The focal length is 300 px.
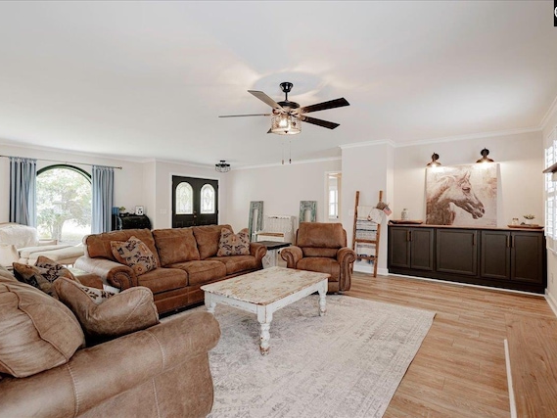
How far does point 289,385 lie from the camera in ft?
6.92

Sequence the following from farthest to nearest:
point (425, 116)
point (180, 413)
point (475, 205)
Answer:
point (475, 205), point (425, 116), point (180, 413)

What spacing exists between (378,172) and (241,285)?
11.9 ft

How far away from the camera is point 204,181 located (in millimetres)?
9135

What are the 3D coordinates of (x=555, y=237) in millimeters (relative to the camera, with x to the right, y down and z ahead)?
(3286, 336, 3405)

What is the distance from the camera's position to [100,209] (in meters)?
7.04

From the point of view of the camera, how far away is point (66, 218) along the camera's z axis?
6788 mm

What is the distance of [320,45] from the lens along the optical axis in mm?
2316

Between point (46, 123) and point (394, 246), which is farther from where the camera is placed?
point (394, 246)

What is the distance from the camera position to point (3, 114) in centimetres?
412

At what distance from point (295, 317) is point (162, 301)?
1519 mm

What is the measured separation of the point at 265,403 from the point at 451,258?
4.22 m

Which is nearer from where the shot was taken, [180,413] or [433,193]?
[180,413]

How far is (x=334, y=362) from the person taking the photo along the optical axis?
240cm

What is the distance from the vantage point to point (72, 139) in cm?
558

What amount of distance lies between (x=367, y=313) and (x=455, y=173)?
323 cm

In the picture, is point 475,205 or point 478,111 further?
point 475,205

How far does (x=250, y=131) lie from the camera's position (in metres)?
4.97

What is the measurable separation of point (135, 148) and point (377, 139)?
4884 millimetres

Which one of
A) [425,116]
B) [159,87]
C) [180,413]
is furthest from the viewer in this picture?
[425,116]

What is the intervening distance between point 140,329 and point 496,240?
197 inches

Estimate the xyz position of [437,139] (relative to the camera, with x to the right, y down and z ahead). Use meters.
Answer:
(2.86, -1.25, 5.27)

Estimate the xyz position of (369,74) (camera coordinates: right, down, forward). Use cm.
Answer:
(86, -126, 279)
